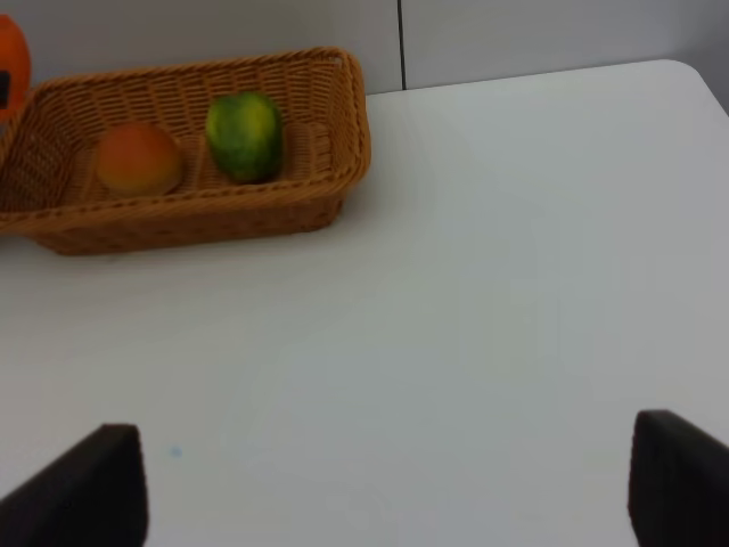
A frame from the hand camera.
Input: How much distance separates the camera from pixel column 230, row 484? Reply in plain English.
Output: About 40.6 cm.
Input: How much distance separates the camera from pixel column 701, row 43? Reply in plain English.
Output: About 67.0 cm.
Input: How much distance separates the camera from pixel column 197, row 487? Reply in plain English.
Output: About 40.7 cm.
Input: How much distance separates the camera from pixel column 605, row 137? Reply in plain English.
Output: About 60.2 cm.
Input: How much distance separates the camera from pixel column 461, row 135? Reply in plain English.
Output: About 62.6 cm.
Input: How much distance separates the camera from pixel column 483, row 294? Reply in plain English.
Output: About 49.0 cm.
